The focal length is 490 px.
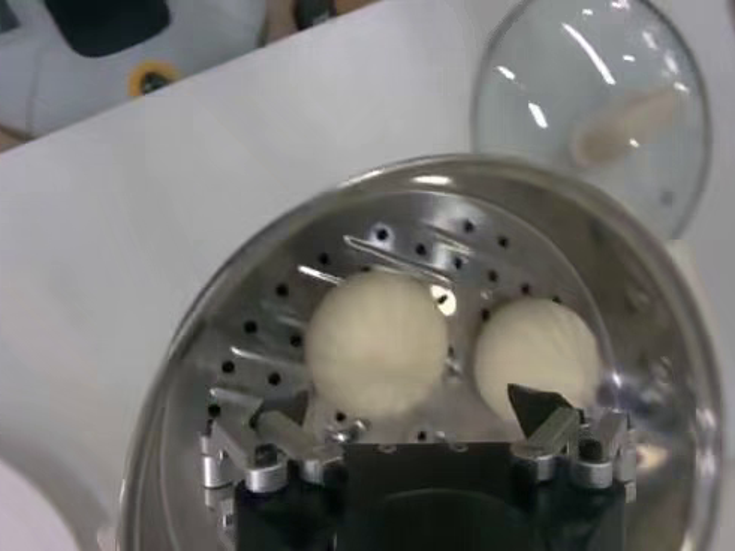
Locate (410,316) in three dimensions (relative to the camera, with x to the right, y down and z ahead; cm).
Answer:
(2.1, 2.0, 23.9)

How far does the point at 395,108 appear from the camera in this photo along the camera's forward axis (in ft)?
1.43

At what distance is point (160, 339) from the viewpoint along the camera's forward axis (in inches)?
15.22

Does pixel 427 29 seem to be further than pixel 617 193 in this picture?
No

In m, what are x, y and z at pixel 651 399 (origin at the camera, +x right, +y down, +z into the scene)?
(0.177, 0.077, 0.297)

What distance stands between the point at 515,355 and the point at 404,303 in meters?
0.07

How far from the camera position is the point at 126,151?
14.98 inches

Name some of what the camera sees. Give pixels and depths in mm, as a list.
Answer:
- perforated tray (267, 321): 260 mm
- cover (587, 105): 489 mm

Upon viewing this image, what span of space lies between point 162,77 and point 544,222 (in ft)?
2.54

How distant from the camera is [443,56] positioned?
0.45 meters

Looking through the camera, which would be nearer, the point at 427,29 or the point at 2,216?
the point at 2,216

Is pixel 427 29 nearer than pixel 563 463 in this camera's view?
No

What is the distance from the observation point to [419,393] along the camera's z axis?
24.1 centimetres

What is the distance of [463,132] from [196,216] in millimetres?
246

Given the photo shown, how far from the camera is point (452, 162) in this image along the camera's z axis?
20.8 cm

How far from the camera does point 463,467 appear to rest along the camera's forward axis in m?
0.15

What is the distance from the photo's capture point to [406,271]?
0.927ft

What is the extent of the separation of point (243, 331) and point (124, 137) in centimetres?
21.8
